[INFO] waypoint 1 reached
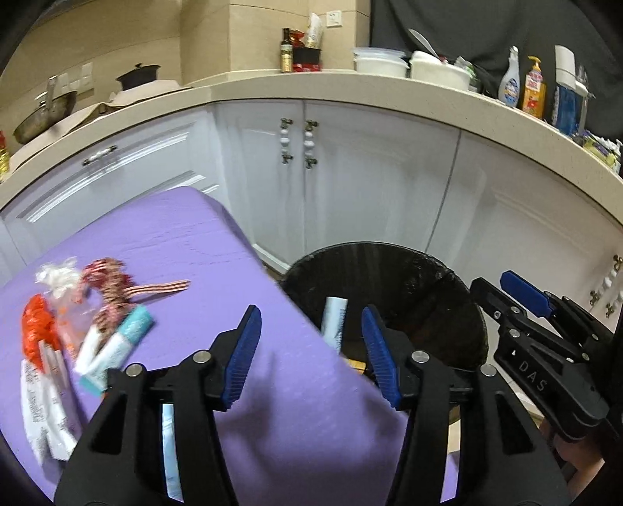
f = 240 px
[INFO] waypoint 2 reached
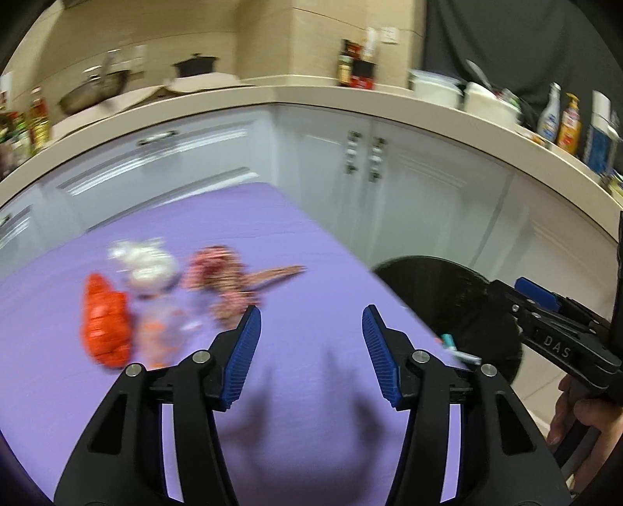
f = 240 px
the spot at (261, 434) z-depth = 4.7 inches
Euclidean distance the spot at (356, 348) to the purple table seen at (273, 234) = 6.7 inches
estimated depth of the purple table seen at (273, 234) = 11.3 inches
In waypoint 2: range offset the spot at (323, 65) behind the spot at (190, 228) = 20.1 inches
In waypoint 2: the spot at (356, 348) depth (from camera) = 6.9 inches
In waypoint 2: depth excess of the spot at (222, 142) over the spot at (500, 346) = 15.6 inches
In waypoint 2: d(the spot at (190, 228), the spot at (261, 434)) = 10.3 inches
